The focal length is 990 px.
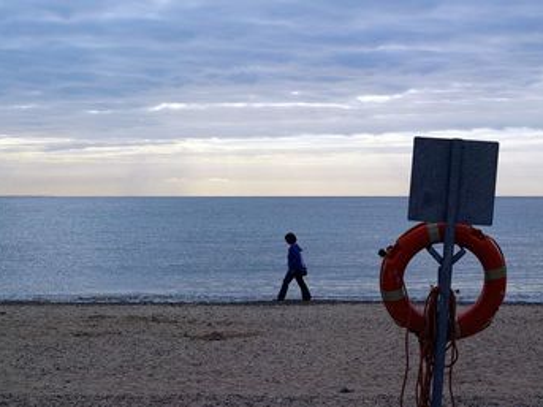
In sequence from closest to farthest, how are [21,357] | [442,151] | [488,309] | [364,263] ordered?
[442,151], [488,309], [21,357], [364,263]

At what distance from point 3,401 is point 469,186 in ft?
15.0

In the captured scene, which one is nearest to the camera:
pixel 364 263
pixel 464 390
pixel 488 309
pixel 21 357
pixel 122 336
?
pixel 488 309

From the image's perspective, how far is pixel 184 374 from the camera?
32.8 feet

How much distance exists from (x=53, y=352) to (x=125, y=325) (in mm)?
3091

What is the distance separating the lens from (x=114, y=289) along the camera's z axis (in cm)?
3356

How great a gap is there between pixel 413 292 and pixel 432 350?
23.9 meters

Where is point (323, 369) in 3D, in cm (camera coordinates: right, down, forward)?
(54, 171, 1025)

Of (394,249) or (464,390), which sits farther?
(464,390)

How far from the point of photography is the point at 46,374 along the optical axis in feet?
32.7

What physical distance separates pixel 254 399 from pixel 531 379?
2.96 metres

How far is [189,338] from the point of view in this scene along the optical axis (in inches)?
511

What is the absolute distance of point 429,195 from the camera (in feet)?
19.2

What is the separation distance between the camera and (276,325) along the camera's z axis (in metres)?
14.6

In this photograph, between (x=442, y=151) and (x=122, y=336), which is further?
(x=122, y=336)

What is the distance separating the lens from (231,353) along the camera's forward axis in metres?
11.5

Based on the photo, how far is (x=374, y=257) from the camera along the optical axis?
170ft

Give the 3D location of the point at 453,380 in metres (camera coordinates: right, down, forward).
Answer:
(1.74, 1.70, 9.52)

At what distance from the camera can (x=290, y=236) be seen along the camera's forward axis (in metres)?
19.4

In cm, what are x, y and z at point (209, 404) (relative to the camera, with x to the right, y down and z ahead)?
(-50, 164, 812)

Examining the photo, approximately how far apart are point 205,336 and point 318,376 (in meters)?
3.60

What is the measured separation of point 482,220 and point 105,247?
192ft

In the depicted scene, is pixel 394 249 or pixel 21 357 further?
pixel 21 357
